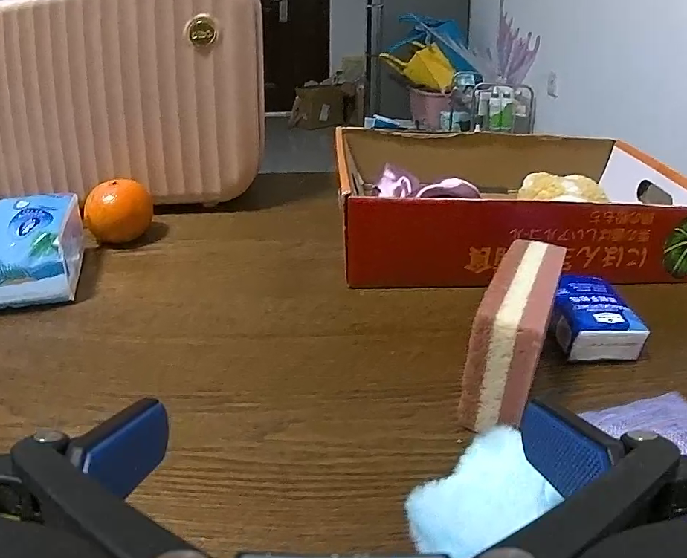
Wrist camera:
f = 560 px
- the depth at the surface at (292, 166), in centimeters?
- Its depth is about 327.2 centimeters.
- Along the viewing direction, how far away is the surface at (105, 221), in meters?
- 0.447 meters or so.
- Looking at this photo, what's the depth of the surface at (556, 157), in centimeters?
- Looks like 58.4 centimeters.
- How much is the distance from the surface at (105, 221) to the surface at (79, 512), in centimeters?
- Just about 42.1 centimeters.
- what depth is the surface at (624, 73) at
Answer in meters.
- Approximately 1.332 meters.
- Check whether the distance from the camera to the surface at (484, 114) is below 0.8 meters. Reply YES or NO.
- NO
